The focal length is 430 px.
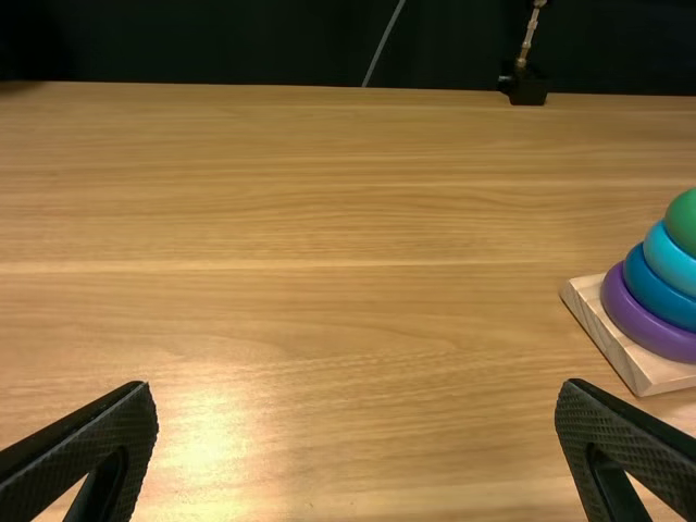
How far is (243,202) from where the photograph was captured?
0.37 meters

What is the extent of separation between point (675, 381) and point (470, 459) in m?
0.12

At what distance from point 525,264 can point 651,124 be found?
37.4cm

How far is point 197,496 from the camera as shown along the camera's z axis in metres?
0.19

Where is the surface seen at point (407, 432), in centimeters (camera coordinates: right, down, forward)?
(2.9, 9.0, 22.0)

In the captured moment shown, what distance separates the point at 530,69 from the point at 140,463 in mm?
636

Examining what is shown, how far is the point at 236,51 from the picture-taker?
541 millimetres

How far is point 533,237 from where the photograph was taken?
34.9 centimetres

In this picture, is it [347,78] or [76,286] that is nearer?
[76,286]

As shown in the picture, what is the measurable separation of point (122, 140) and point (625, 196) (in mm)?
507

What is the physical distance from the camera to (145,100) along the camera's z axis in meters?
0.52

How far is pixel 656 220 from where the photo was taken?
1.233ft

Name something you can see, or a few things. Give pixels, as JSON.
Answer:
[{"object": "stacked rings", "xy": [651, 287]}, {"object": "purple ring", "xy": [626, 312]}]

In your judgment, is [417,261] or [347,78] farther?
[347,78]

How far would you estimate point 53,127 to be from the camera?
453 millimetres

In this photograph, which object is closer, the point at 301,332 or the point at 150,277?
the point at 301,332

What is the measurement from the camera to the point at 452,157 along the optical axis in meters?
0.45

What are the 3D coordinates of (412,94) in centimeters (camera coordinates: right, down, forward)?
(8.2, -22.2, 57.2)
